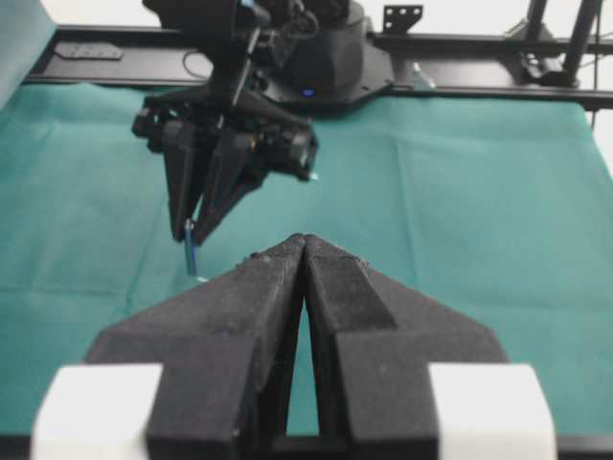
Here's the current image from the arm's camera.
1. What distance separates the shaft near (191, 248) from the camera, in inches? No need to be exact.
18
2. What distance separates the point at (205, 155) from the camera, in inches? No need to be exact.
17
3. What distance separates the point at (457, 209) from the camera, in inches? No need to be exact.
23
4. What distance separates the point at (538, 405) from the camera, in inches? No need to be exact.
2
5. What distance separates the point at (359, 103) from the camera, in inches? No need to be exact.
29
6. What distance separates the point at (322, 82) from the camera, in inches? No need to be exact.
30
